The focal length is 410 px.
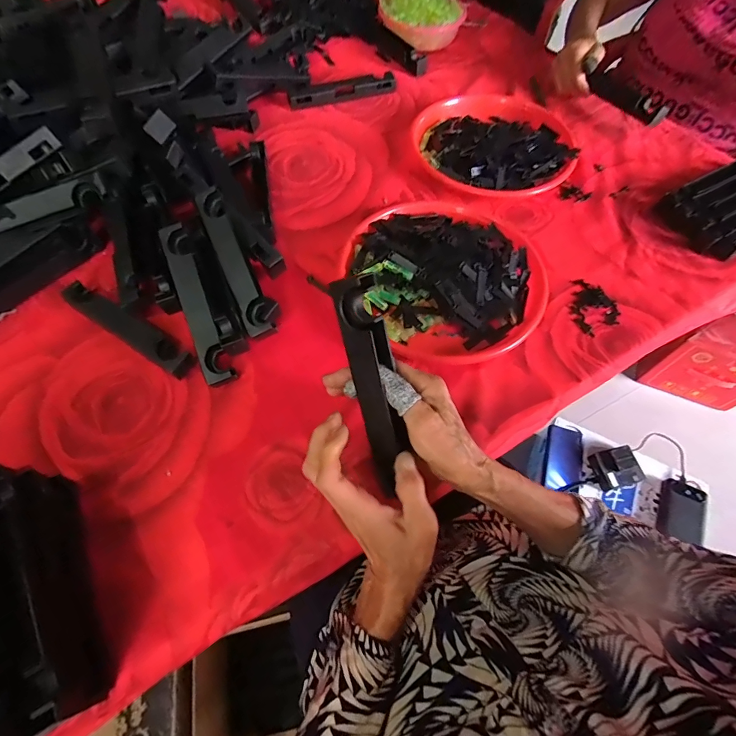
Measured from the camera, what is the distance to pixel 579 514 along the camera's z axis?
14.38 inches

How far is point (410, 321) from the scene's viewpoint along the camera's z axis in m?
0.496

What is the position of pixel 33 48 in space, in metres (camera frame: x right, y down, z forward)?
(-0.450, -0.429, 0.554)

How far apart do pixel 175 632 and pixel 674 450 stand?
3.161 ft

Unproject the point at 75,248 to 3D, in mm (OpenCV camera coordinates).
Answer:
(-402, -164, 566)

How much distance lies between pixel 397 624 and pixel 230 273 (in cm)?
39.9

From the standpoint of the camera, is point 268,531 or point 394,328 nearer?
point 268,531

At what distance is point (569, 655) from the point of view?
27.0 centimetres

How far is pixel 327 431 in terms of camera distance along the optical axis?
33.1 centimetres

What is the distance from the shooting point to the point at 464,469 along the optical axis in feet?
1.099

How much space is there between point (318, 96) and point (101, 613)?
31.55 inches

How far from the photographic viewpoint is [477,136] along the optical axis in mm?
630

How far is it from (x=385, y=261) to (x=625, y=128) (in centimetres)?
53.7

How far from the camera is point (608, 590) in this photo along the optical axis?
354 mm

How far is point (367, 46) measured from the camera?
0.833 meters

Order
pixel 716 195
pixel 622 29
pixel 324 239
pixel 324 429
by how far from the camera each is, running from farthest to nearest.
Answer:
1. pixel 622 29
2. pixel 716 195
3. pixel 324 239
4. pixel 324 429

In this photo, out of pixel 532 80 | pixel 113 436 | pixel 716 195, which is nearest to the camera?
pixel 113 436

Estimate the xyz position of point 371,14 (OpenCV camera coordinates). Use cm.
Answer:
(0.7, -75.5, 88.1)

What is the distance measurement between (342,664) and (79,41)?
2.484 feet

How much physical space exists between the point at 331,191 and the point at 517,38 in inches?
21.08

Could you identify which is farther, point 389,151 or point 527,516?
point 389,151

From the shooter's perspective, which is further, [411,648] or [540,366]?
[540,366]

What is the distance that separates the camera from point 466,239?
515 mm
